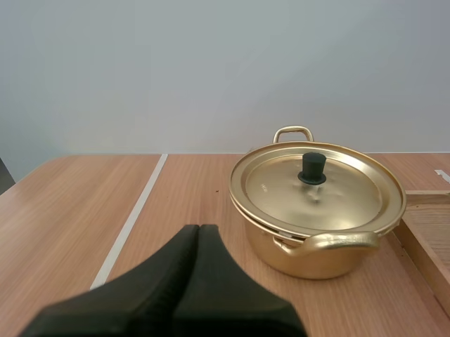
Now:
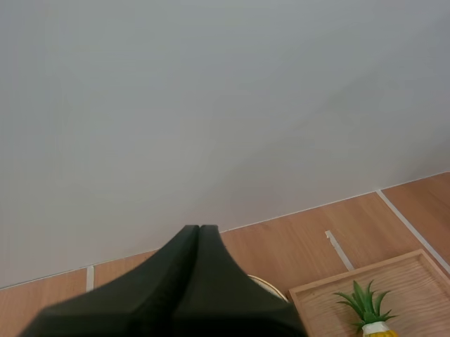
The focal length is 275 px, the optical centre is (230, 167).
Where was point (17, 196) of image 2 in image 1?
[134, 22]
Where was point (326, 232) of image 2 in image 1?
[436, 170]
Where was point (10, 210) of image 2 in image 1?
[124, 38]
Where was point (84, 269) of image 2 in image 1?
[158, 155]
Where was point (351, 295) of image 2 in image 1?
out of view
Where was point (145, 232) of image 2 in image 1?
[225, 119]
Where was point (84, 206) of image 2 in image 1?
[181, 54]
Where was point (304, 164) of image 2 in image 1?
[413, 61]
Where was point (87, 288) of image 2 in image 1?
[156, 166]
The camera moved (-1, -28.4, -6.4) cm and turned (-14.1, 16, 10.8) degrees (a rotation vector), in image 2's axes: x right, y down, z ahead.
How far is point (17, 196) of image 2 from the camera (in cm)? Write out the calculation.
Same point in image 1: (134, 22)
Lens distortion: small
With the camera's turn undone = (134, 22) rotated by (14.1, -16, -10.8) degrees = (-44, -82)
Shift in y = -82 - 196 = -278 px
Pixels from centre = -82 - 167 = -249 px
Depth = (focal length × move down - pixels from centre × move ahead) / shift = (275 × (-28.4) - (-249) × (-6.4)) / (-278) = (-7810 - 1593.6) / (-278) = -9403.6 / (-278) = 33.8 cm
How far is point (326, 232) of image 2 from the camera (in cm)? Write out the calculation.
Same point in image 1: (436, 170)
Lens distortion: small
With the camera's turn undone = (436, 170) rotated by (14.1, -16, -10.8) degrees = (332, 77)
Shift in y = 77 - 232 = -155 px
Pixels from centre = 77 - 167 = -90 px
Depth = (focal length × move down - pixels from centre × move ahead) / shift = (275 × (-28.4) - (-90) × (-6.4)) / (-155) = (-7810 - 576) / (-155) = -8386 / (-155) = 54.1 cm
